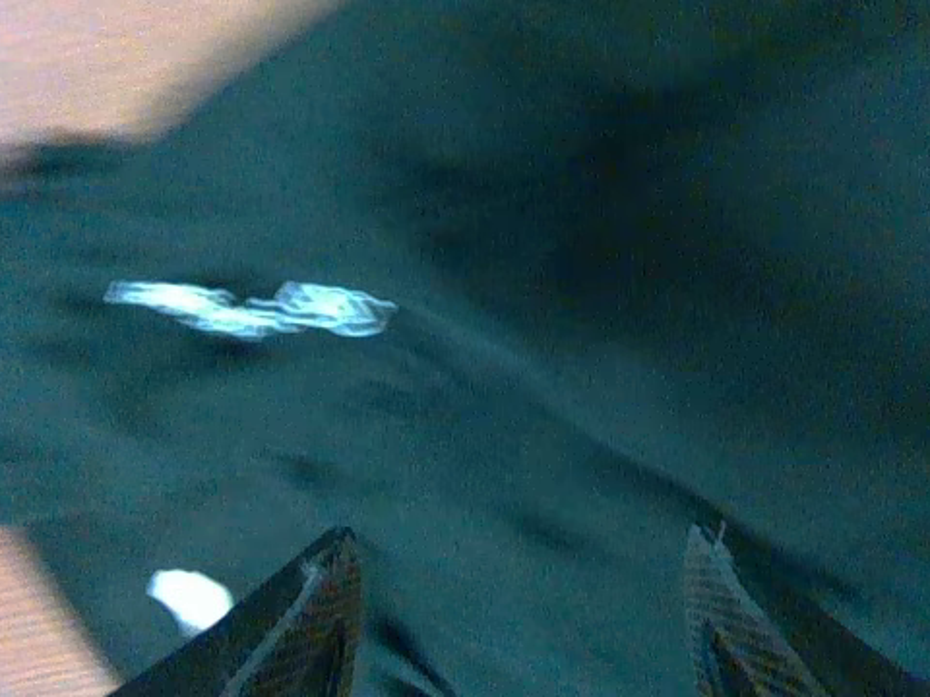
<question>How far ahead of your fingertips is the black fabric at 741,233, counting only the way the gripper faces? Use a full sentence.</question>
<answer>In the gripper's forward direction, the gap from the tips to the black fabric at 741,233 measures 17.1 cm.</answer>
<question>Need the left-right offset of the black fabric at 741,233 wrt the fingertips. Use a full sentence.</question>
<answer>The sideways correction needed to align the end effector with the black fabric at 741,233 is 8.7 cm right.</answer>
